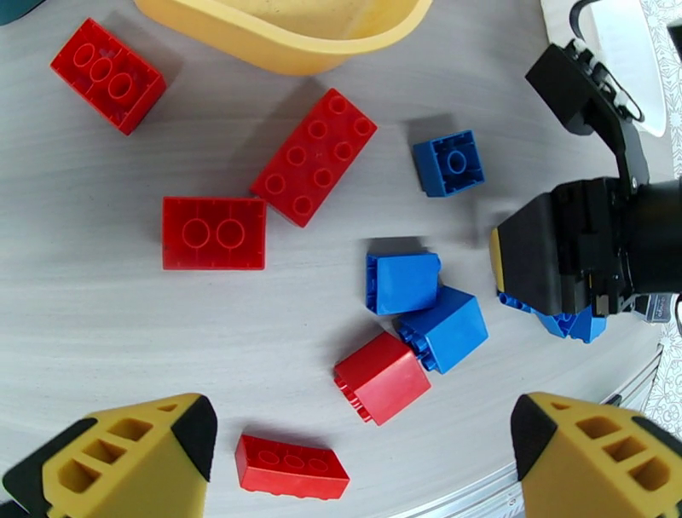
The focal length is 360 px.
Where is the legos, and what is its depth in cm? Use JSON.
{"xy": [313, 157], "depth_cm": 16.4}
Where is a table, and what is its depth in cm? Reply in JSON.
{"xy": [86, 282], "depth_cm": 14.4}
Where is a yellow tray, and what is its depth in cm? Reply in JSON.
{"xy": [280, 34], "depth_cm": 10.6}
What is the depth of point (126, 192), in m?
0.148
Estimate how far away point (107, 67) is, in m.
0.118
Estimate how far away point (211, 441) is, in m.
0.089
